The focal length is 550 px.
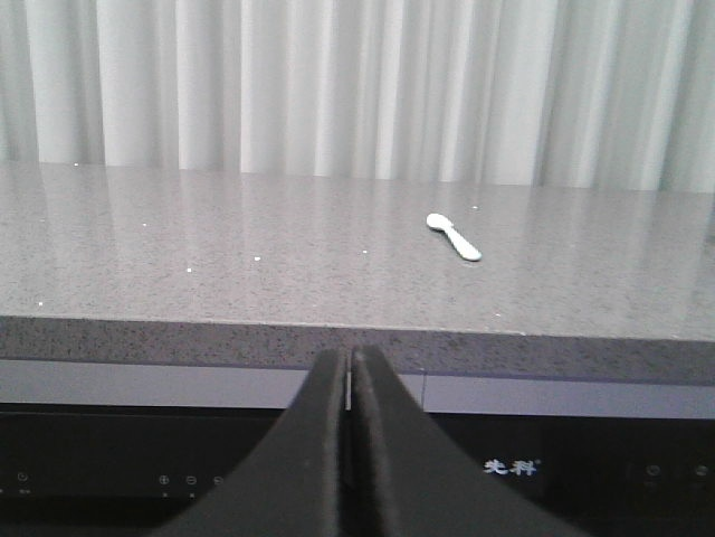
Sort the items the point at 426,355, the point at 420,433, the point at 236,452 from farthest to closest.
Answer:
the point at 236,452, the point at 426,355, the point at 420,433

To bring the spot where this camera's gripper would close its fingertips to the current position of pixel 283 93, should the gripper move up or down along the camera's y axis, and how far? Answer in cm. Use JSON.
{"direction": "up", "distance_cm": 31.1}

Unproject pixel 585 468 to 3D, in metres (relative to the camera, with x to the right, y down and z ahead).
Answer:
(0.212, 0.198, 0.497)

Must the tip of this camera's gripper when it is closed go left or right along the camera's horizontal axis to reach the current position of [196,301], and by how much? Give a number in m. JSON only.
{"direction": "left", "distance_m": 0.129}

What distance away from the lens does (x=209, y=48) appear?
1007 mm

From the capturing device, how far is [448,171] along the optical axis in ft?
3.518

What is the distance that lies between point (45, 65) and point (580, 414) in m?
1.018

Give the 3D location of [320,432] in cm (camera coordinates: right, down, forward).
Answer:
(-0.4, 2.7, 8.1)

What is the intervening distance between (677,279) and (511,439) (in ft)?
0.853

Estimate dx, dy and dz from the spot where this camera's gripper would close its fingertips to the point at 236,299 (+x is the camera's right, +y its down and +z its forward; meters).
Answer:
(-0.096, 0.017, 0.361)

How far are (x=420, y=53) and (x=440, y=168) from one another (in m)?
0.215

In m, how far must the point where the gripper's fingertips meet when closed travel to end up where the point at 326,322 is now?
0.328

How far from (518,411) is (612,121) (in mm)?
779

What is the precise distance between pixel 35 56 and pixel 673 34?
44.58 inches

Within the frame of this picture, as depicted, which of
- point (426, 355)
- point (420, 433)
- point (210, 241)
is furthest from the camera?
point (210, 241)

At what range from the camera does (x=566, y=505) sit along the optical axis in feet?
1.660

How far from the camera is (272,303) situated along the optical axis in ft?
1.566

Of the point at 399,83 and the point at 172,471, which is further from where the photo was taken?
the point at 399,83

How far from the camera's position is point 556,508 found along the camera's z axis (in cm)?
50.6

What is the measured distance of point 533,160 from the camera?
1065mm

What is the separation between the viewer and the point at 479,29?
0.998 meters

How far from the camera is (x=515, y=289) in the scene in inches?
21.02

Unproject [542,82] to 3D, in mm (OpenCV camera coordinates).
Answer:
(357, -296, 1017)

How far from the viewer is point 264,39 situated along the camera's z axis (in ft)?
3.273

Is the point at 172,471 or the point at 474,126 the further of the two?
the point at 474,126

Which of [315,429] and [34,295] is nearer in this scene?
[315,429]

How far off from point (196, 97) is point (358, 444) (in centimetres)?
101.7
